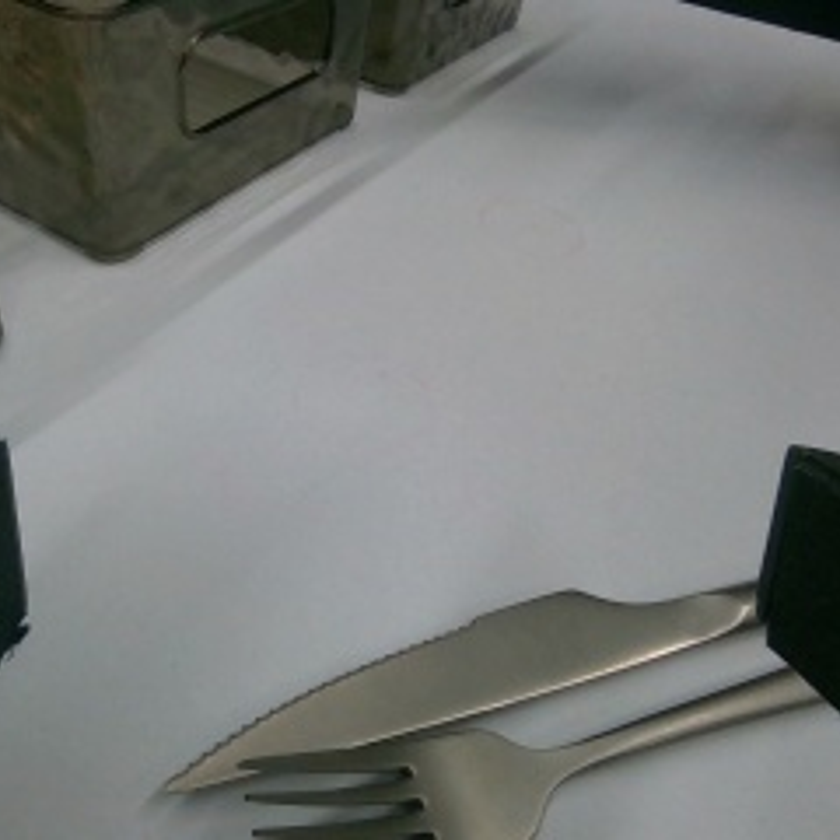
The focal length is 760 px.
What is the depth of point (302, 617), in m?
0.17
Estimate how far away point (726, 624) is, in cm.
17.7
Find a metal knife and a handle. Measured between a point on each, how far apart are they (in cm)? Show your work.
Metal knife: at (561, 638), depth ≈ 17.1 cm
Handle: at (778, 691), depth ≈ 16.6 cm
Offset in the image plane ≈ 4.8 cm
Depth offset = 17.1 - 16.6 = 0.5 cm
Total distance = √(offset in the image plane² + depth offset²) = √(4.8² + 0.5²) = 4.8 cm
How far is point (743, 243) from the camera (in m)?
0.30
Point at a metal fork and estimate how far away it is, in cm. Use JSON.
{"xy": [467, 785], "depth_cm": 14.6}
